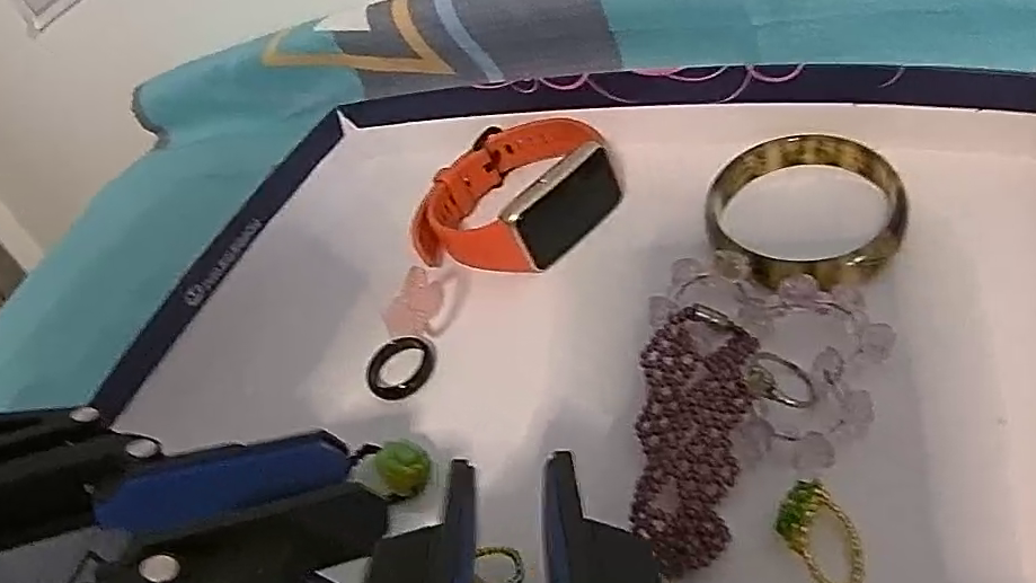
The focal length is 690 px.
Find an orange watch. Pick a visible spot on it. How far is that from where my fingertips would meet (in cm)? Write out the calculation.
Where the fingertips would meet: pixel (511, 499), depth ~ 12.9 cm
Orange watch: pixel (558, 210), depth ~ 21.0 cm
Ahead = object depth - fingertip depth = 21.0 - 12.9 = 8.1 cm
Right of the fingertips ~ 1.5 cm
Down from the fingertips ~ -6.7 cm
Total distance = sqrt(ahead**2 + right**2 + down**2) = sqrt(8.1**2 + 1.5**2 + (-6.7)**2) = 10.6 cm
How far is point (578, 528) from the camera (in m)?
0.097
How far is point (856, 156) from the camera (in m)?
0.189
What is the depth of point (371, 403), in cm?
20.7
